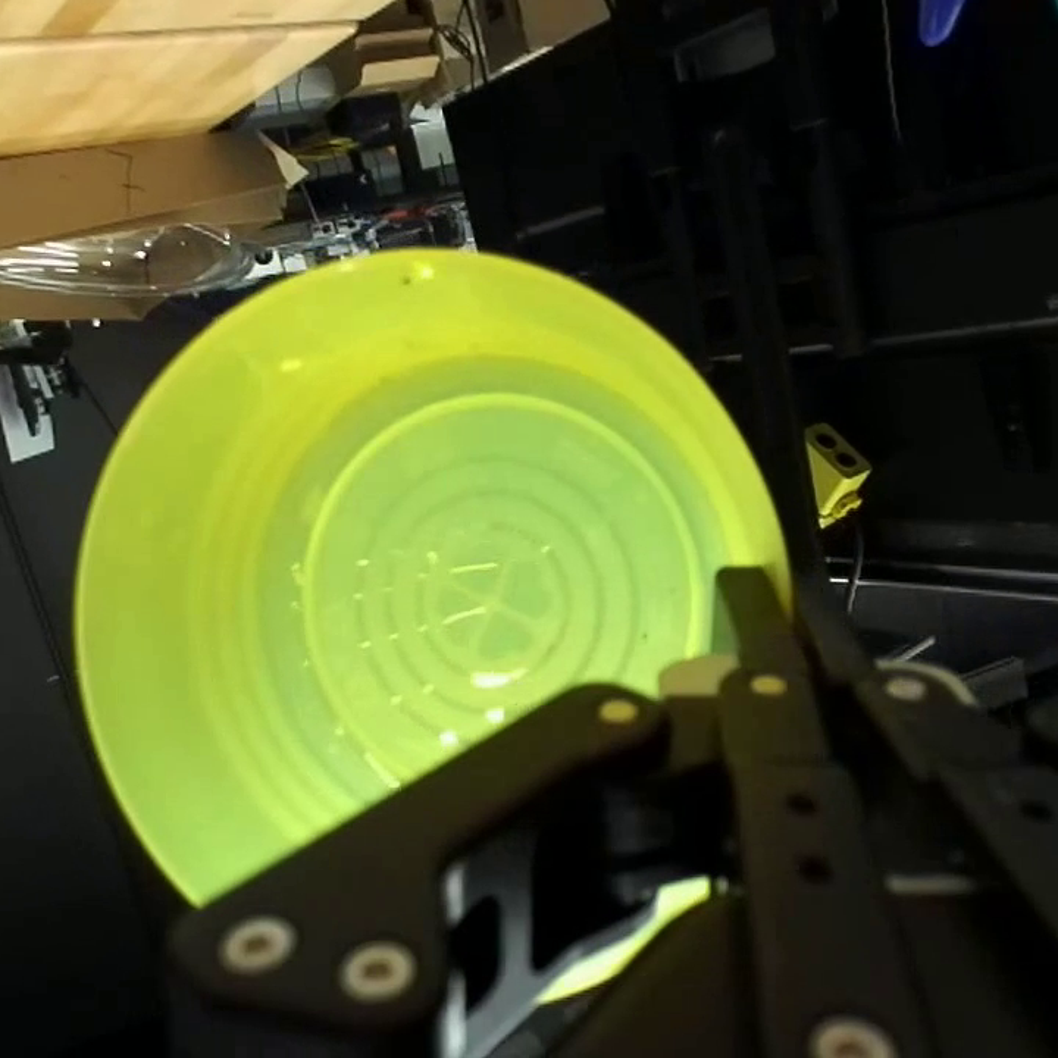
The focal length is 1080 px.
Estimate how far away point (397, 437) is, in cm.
19.9
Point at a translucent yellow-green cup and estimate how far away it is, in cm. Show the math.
Pixel: (485, 588)
Endpoints: (78, 667), (702, 379)
Size in pixels = sqrt((702 - 78)^2 + (667 - 379)^2) = 687 px
Physical size: about 11.8 cm
Depth = focal length * physical size / size in pixels = 1080 * 11.8 / 687 = 18.6 cm
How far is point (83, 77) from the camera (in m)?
0.674
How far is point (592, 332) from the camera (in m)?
0.188
